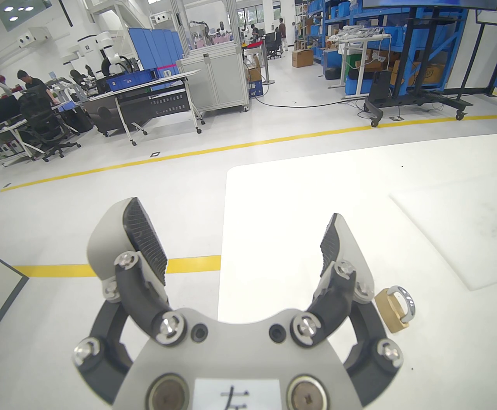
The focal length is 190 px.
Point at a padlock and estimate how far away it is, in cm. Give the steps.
Position in the image: (395, 310)
Edge pixels: (387, 288), (406, 327)
Apparent span = sqrt((406 - 387)^2 + (327 - 288)^2) = 43 px
Physical span: about 4.5 cm
Distance from the camera = focal length * physical span / apparent span = 190 * 4.5 / 43 = 19.9 cm
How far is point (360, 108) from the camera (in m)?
2.146
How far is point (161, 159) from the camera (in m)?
2.098
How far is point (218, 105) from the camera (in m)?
2.685
